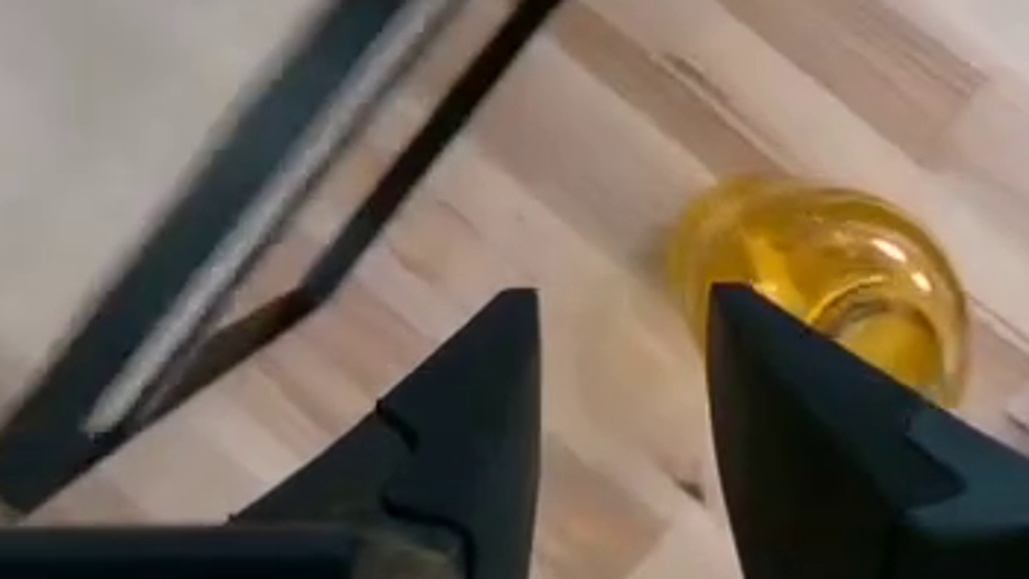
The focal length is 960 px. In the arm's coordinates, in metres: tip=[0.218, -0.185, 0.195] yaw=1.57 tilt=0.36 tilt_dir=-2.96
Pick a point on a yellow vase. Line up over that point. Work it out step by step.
Yellow vase: at (827, 286)
Spot straight below the gripper: (612, 214)
Gap right in the image: about 0.048 m
Gap up in the image: about -0.011 m
Image right, in the arm's axes = (cos(yaw), sin(yaw)) = (cos(1.57), sin(1.57)) = (0.001, 1.000)
Image up, in the arm's axes = (-sin(yaw), cos(yaw)) = (-1.000, 0.001)
Move = gap right * image right + gap up * image up = 0.048 * (0.001, 1.000) + (-0.011) * (-1.000, 0.001) = (0.011, 0.048) m
Target = tip + move = (0.218, -0.185) + (0.011, 0.048) = (0.229, -0.137) m
Length of the move = sqrt(0.011^2 + 0.048^2) = 0.049 m
Lined up before moving (within 0.02 m)? 0.049 >= 0.02, so no
